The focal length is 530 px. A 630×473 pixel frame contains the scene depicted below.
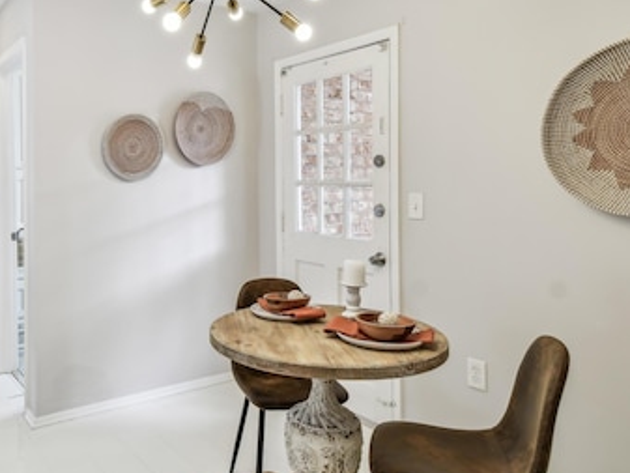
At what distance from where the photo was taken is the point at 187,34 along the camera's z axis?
10.4 ft

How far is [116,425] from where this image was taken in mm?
2856

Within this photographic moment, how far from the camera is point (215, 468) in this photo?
252cm

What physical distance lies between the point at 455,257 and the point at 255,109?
1711 millimetres

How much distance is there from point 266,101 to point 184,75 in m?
0.61

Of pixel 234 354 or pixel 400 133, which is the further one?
pixel 400 133

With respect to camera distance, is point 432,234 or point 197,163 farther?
point 197,163

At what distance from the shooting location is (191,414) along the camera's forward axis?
309 centimetres

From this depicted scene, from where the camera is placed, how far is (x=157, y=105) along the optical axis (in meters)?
3.11

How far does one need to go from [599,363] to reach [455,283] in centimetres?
61

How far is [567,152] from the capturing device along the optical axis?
2.25m

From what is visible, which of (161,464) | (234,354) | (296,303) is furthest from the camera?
(161,464)

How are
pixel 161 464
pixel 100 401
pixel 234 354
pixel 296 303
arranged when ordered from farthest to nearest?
pixel 100 401, pixel 161 464, pixel 296 303, pixel 234 354

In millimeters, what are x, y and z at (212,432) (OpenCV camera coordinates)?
(-562, 1025, 2878)

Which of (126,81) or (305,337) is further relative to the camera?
(126,81)

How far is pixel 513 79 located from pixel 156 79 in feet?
6.32

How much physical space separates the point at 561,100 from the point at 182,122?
1.99 metres

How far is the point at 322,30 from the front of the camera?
3134mm

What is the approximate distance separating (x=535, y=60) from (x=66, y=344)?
2662 mm

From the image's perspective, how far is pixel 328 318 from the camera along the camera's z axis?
2.10 meters

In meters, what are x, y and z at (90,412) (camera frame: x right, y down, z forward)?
(-1.27, 0.99, 2.93)

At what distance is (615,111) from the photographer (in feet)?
6.96

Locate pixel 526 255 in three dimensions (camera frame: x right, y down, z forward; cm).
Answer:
(84, 6, 245)
